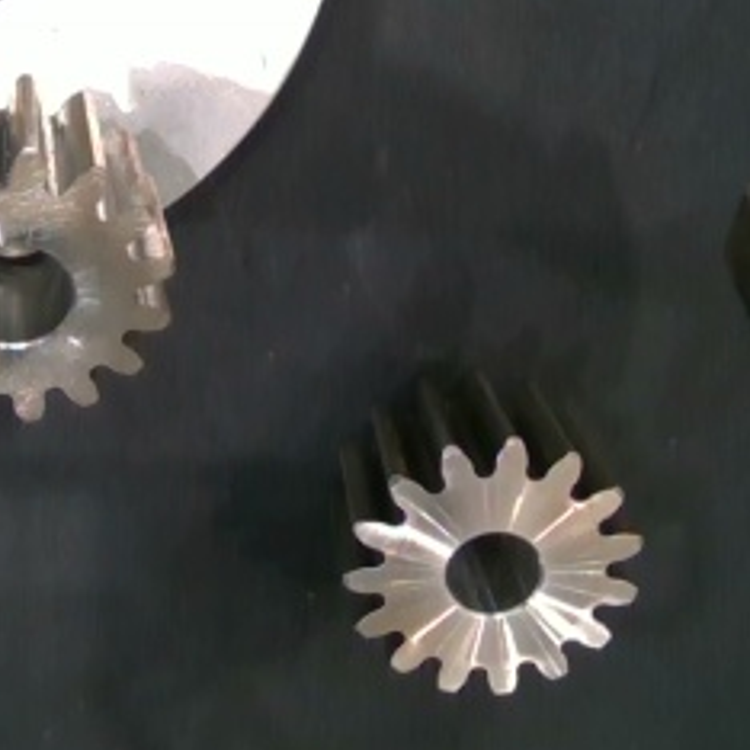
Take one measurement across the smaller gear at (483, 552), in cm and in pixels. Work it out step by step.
Actual size ~ 4.9 cm
Edges: (375, 426), (562, 645)
Size in pixels = sqrt((562 - 375)**2 + (645 - 426)**2) = 288 px
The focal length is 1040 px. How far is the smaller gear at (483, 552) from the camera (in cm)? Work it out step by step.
Depth = focal length * actual size / size in pixels = 1040 * 4.9 / 288 = 17.7 cm
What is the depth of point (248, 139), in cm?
17.9
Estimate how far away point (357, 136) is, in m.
0.179
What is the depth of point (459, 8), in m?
0.173
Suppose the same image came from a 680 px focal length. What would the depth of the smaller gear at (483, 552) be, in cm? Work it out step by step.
Depth = focal length * actual size / size in pixels = 680 * 4.9 / 288 = 11.6 cm
